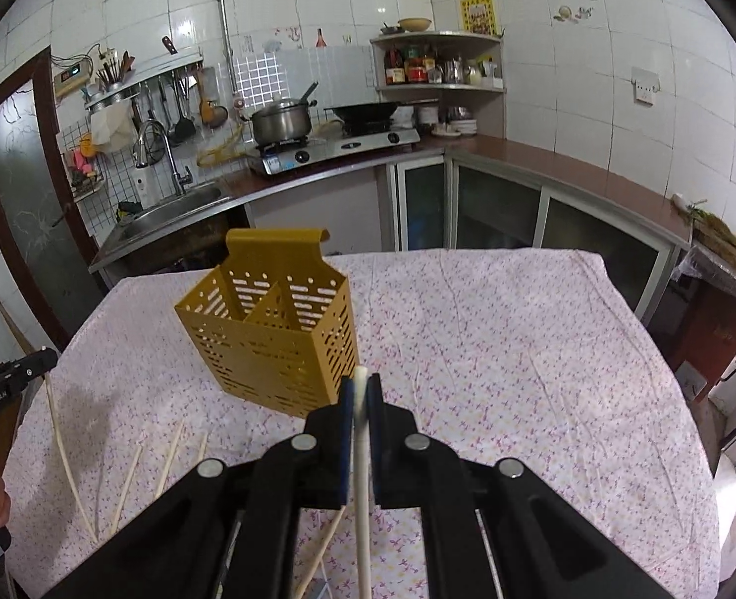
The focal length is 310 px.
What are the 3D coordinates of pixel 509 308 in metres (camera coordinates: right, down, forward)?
(0.195, 0.012, 0.388)

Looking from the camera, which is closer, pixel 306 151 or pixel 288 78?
pixel 306 151

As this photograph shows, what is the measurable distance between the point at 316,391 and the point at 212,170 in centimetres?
141.9

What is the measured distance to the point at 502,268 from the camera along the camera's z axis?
0.464m

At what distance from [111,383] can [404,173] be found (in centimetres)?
124.2

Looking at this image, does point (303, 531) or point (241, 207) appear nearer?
point (303, 531)

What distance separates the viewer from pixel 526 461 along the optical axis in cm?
22.4

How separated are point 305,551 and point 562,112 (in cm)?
180.7

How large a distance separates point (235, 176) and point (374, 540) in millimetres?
1406

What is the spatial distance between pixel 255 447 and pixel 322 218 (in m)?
1.047

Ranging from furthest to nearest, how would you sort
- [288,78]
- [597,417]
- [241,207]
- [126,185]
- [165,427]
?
[288,78]
[126,185]
[241,207]
[165,427]
[597,417]

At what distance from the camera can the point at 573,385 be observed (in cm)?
27.8

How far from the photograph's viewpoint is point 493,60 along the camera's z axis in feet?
3.991

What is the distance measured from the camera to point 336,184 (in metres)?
1.148

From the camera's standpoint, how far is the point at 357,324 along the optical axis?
15.60 inches

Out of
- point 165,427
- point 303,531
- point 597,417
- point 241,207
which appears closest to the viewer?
point 303,531

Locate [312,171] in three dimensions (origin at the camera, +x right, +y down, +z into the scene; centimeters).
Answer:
(-19.8, -46.8, 103.2)

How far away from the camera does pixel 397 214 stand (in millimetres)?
1322

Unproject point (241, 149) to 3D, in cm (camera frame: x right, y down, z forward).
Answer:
(-62.6, -75.6, 129.9)

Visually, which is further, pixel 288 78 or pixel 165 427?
pixel 288 78

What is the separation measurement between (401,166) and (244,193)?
2.126ft

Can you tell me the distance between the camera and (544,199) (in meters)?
0.933

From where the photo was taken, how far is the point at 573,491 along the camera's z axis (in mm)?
189
